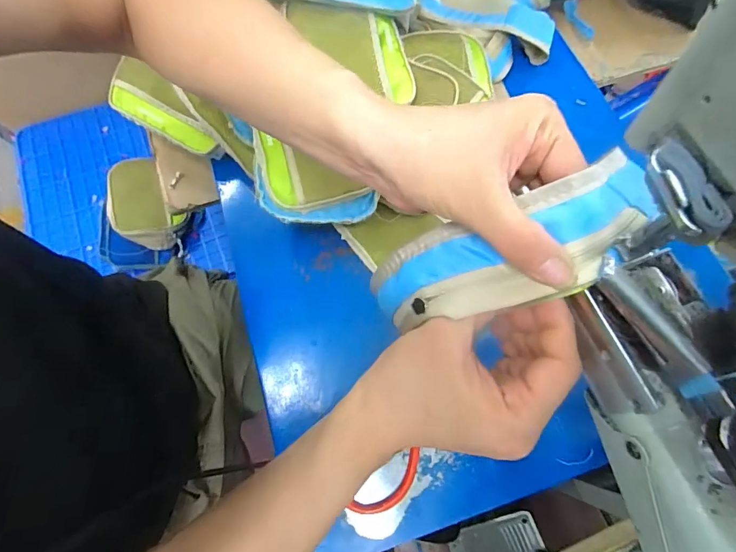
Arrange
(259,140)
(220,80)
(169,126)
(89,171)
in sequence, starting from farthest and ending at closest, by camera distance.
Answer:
(89,171), (169,126), (259,140), (220,80)

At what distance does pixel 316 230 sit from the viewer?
1.696 ft

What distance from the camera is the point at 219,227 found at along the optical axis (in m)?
0.87

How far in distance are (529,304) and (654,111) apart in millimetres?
114

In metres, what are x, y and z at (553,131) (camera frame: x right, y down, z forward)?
(0.095, -0.074, 0.201)

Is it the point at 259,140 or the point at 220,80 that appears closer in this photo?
the point at 220,80

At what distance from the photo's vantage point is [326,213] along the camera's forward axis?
47.4 cm

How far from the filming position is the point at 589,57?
62.7 cm

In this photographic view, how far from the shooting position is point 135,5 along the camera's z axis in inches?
10.38

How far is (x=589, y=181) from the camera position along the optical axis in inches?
7.73

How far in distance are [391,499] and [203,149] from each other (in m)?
0.46

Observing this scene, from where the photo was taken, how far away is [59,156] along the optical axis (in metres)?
0.94

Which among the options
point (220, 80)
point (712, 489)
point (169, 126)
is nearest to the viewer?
point (712, 489)

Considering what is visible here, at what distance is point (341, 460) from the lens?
0.757 feet

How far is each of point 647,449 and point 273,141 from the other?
439 mm

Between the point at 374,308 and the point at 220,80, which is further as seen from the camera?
the point at 374,308

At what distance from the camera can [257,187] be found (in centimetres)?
47.0

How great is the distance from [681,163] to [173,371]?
1.470 feet

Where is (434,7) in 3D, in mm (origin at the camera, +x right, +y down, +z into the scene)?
(95, -381, 567)

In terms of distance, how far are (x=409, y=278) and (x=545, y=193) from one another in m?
0.09

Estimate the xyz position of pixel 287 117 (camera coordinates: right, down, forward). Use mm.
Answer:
(-49, -97, 250)

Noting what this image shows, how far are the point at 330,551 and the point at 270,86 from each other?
412 millimetres

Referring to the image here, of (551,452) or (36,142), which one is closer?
(551,452)
